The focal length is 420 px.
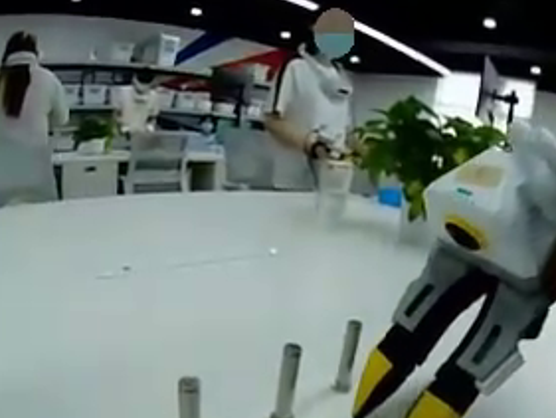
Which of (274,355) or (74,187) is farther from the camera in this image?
(74,187)

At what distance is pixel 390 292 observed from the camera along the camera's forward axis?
55.7 centimetres

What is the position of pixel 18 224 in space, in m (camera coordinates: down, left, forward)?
(-0.003, 0.532, 0.751)

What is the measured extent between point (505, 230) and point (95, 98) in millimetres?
5654

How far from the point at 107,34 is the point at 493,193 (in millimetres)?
5940

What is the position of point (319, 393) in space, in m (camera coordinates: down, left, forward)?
(0.140, -0.031, 0.297)

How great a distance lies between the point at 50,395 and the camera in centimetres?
25.2

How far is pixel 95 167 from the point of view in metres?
2.717

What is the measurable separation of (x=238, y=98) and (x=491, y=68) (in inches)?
110.78

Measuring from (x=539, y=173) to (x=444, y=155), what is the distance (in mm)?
678

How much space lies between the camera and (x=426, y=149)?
836 millimetres

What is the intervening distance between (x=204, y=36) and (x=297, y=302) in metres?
5.908

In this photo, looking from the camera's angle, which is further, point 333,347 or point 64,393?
point 333,347

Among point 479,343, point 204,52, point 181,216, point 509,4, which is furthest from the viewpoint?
point 204,52

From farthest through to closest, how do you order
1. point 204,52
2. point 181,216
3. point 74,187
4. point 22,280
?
point 204,52
point 74,187
point 181,216
point 22,280

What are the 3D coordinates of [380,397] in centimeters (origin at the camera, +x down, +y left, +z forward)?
(11.9, -6.6, 24.4)

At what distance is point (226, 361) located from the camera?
0.329 metres

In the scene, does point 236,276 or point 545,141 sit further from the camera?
point 236,276

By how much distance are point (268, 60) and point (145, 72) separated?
1.792 meters

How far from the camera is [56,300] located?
1.360ft

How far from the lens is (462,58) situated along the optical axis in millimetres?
5195

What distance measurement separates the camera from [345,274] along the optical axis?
614 millimetres

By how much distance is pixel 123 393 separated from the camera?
0.268 metres
